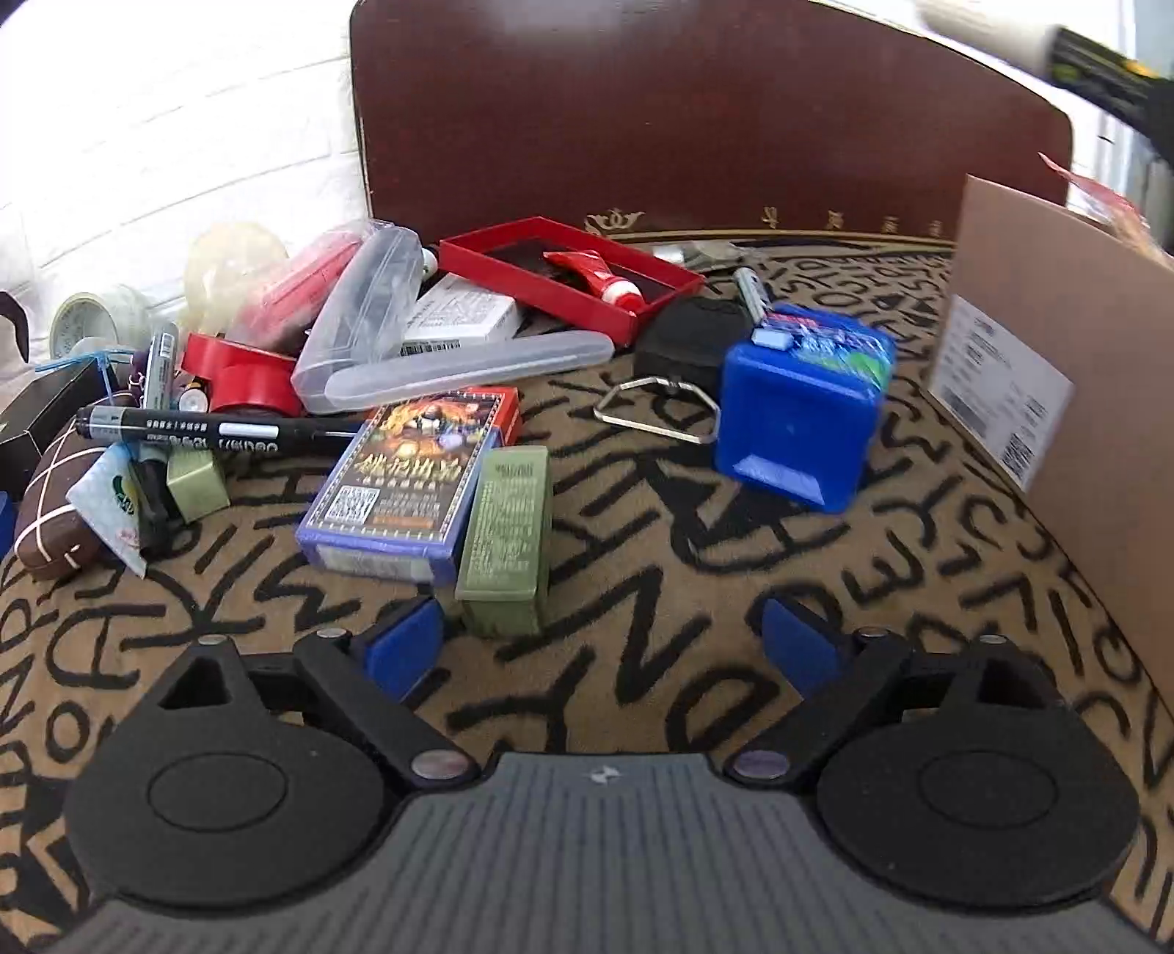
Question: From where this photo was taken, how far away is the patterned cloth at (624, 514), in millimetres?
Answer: 180

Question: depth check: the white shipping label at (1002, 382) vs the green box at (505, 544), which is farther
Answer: white shipping label

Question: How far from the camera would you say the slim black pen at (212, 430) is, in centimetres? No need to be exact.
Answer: 17

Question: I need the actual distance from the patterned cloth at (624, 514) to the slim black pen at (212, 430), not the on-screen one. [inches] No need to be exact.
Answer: 6

